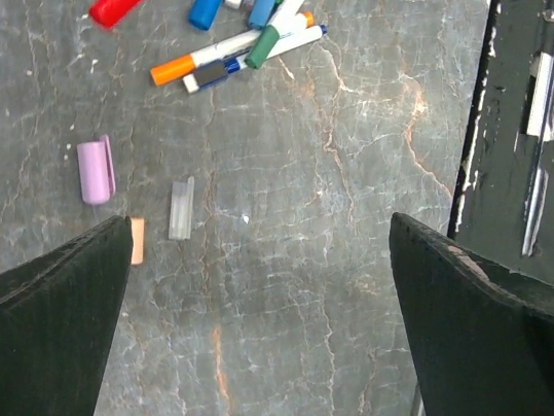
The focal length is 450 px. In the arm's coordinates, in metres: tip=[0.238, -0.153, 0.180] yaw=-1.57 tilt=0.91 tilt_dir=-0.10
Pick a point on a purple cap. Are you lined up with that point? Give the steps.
Purple cap: pixel (93, 150)
Spot straight below the gripper: (230, 202)
Offset right in the picture ≈ -0.089 m
Offset up in the picture ≈ 0.035 m
Picture right, in the arm's axes = (cos(yaw), sin(yaw)) = (cos(-1.57), sin(-1.57)) = (0.001, -1.000)
Picture up, in the arm's axes = (-sin(yaw), cos(yaw)) = (1.000, 0.001)
Move = offset right × picture right + offset up × picture up = -0.089 × (0.001, -1.000) + 0.035 × (1.000, 0.001) = (0.035, 0.089) m
Target = tip + move = (0.238, -0.153) + (0.035, 0.089) = (0.273, -0.064) m
Distance to move = √(0.035² + 0.089²) = 0.096 m
Lined up (within 0.02 m)? 0.096 ≥ 0.02, so no
